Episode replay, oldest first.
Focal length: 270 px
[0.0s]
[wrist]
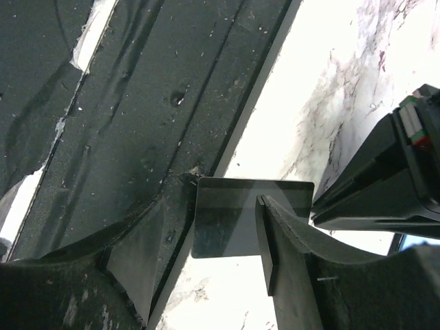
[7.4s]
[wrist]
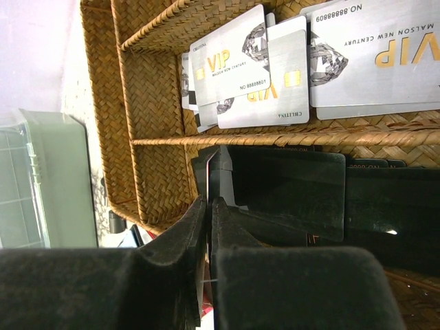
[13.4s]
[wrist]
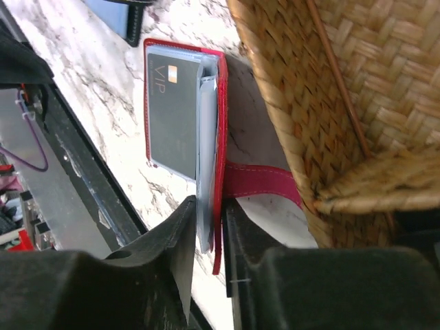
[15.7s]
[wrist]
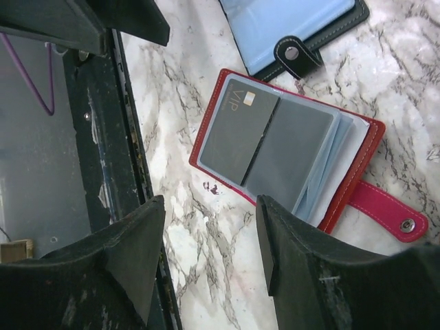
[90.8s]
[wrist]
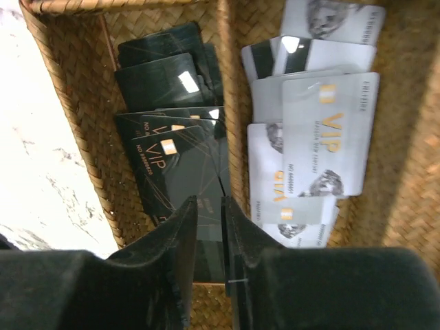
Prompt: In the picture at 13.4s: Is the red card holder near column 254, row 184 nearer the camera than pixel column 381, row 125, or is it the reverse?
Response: Pixel column 381, row 125.

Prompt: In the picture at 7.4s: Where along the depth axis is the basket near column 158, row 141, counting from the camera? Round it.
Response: 21 cm.

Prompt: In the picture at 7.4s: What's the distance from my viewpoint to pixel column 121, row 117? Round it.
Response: 34 cm.

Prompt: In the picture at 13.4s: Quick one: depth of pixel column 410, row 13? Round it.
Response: 10 cm.

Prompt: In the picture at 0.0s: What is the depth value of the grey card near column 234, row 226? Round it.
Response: 18 cm.

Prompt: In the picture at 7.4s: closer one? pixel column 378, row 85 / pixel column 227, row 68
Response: Pixel column 378, row 85.

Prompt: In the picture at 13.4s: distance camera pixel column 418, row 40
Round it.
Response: 10 cm.

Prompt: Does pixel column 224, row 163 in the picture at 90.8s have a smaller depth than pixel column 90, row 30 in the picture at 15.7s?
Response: No.

